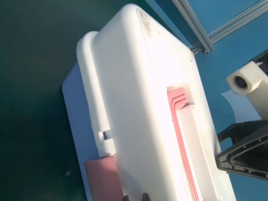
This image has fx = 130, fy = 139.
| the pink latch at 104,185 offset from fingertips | Left: 2.3 centimeters; up: 0.0 centimeters; forward: 0.8 centimeters. |
